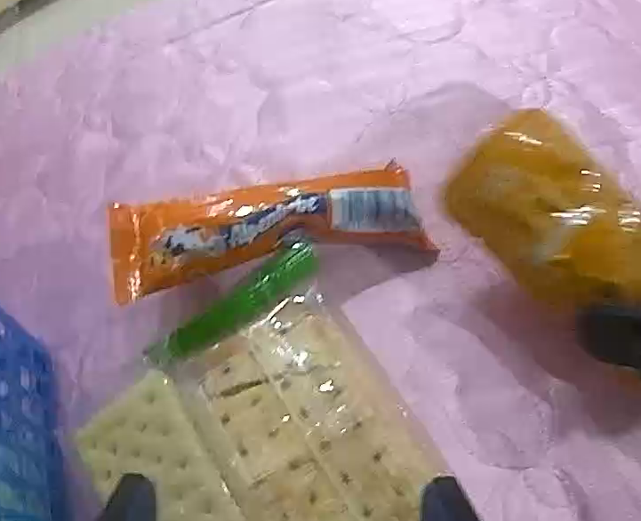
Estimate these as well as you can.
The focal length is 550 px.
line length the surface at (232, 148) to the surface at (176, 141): 1 in.
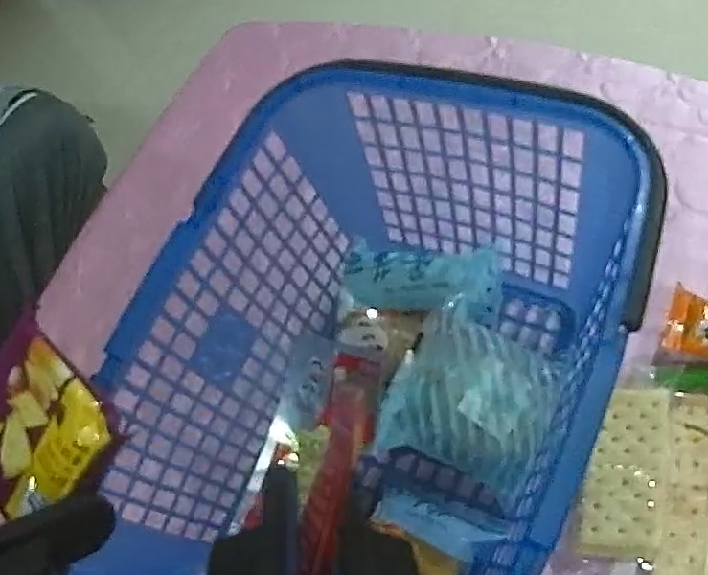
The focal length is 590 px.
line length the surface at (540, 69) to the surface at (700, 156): 5 in.
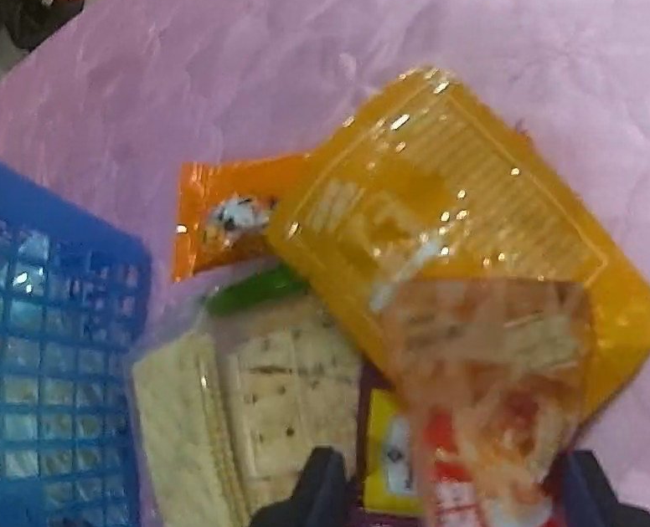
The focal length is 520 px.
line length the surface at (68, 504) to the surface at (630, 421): 6 in.
